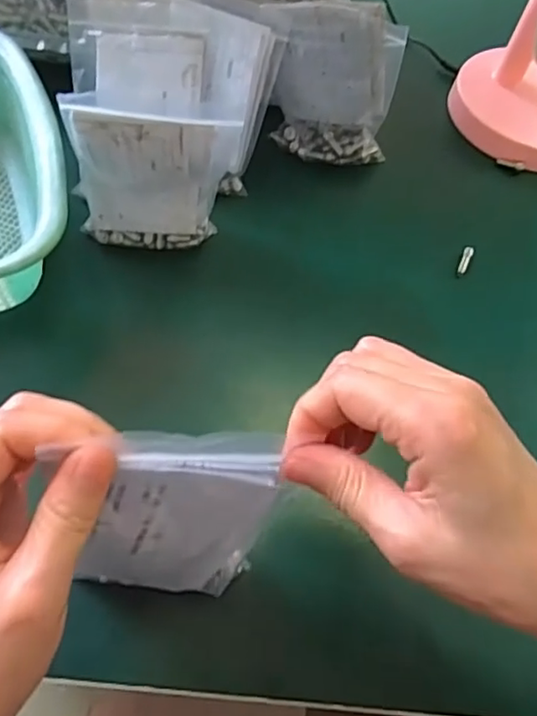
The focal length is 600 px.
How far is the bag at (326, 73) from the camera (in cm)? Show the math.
Edges: (334, 2), (334, 164)
True size ≈ 11.6 cm
Apparent size = 164 - 2 = 162 px
Distance = focal length * true size / apparent size = 600 * 11.6 / 162 = 43.0 cm
